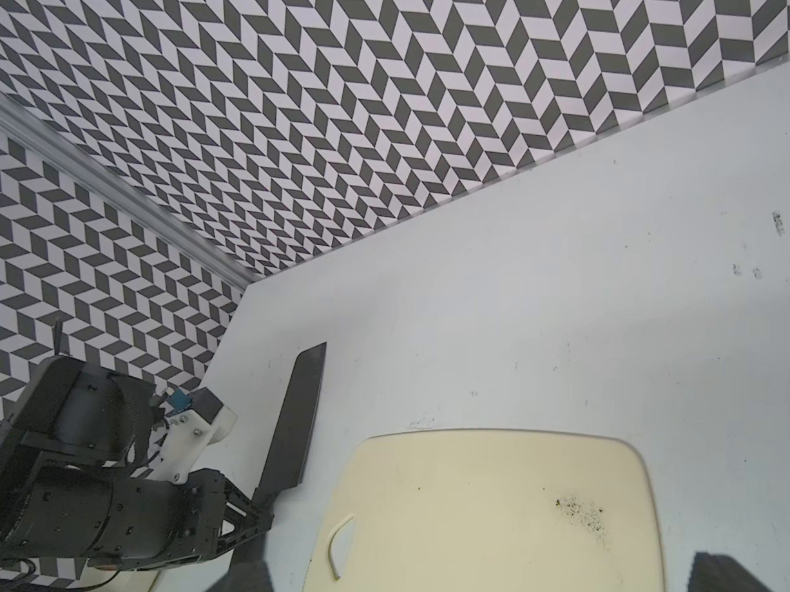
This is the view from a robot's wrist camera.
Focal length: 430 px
With 0.2 meters more along my pointing direction, would I still be short of the blade? Return JSON.
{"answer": true}

The gripper tips — how far from the pale cream board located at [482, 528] (meters)? Return JSON.
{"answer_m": 0.23}

